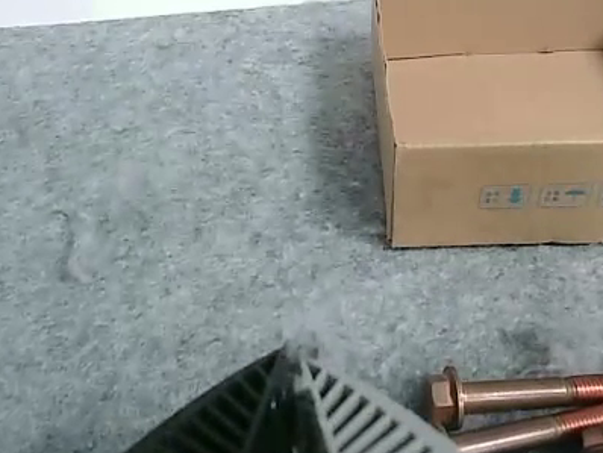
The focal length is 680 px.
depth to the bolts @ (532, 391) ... 213 mm
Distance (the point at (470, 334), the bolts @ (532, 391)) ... 34 mm
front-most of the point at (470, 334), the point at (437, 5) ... The point at (470, 334)
